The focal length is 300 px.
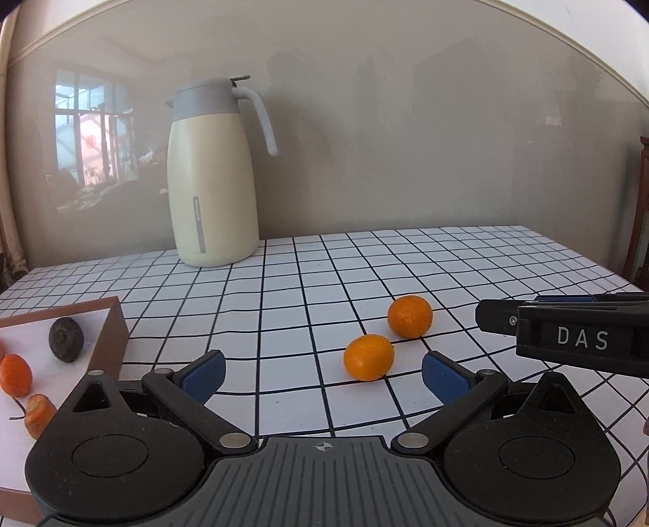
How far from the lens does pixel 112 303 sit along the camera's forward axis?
9.32 inches

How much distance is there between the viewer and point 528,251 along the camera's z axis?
1.447 ft

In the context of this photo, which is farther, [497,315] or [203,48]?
[203,48]

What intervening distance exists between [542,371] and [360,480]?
23.1 centimetres

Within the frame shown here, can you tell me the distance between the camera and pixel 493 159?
0.543 metres

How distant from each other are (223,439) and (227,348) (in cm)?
20.2

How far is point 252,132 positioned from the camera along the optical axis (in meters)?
0.464

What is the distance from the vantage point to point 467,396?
77 millimetres

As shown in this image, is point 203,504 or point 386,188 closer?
point 203,504

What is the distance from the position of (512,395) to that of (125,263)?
21.76 inches

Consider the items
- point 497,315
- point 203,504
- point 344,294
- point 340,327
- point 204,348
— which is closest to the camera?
point 203,504

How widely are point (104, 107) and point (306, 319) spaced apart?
557 millimetres

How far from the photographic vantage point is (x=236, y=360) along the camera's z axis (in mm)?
237

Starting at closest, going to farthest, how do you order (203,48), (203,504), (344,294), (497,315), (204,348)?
(203,504), (497,315), (204,348), (344,294), (203,48)

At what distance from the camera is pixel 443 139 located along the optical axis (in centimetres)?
51.7

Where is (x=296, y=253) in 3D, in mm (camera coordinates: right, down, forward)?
(-42, -40, 454)

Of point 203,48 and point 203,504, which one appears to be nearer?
point 203,504

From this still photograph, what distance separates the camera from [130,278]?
39.1 centimetres

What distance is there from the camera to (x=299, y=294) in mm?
341

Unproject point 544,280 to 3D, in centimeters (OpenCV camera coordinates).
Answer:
(30.7, 0.1, 34.2)

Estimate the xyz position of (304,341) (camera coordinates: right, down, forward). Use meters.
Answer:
(-0.017, 0.053, 0.260)

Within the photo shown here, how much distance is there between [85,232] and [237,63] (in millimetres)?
449

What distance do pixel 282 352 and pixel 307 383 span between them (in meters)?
0.044
